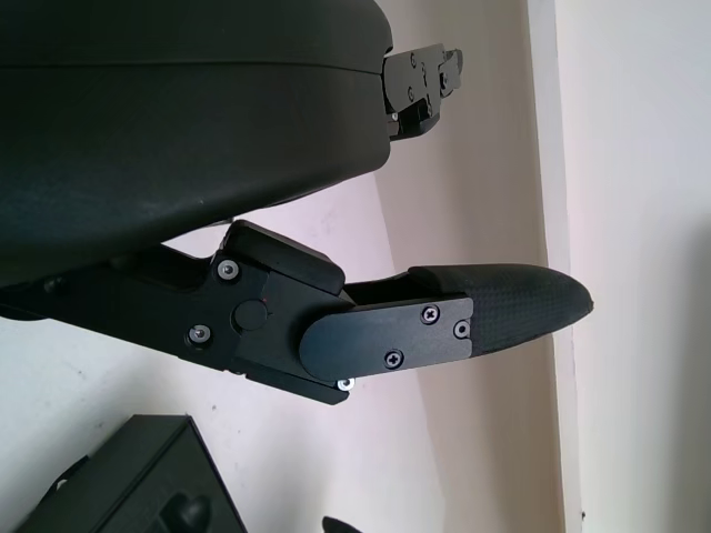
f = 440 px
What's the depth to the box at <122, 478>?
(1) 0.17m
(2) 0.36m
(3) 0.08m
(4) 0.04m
1
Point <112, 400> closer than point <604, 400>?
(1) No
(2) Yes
2
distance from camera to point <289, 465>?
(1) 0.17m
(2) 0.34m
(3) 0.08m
2
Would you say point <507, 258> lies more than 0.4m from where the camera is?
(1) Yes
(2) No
1
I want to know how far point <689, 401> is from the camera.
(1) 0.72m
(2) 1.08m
1
